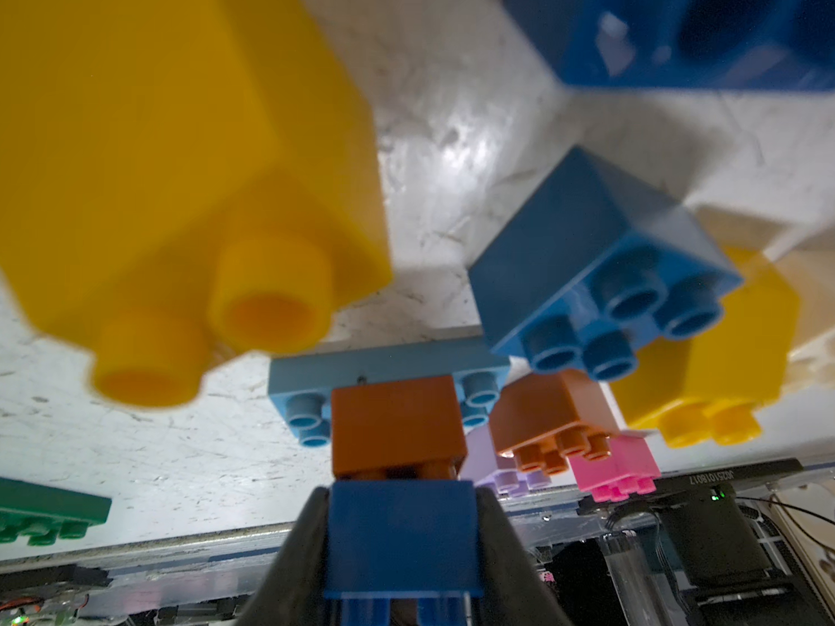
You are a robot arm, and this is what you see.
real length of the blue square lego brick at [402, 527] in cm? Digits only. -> 2.9
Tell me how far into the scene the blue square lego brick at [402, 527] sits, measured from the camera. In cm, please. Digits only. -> 7.2
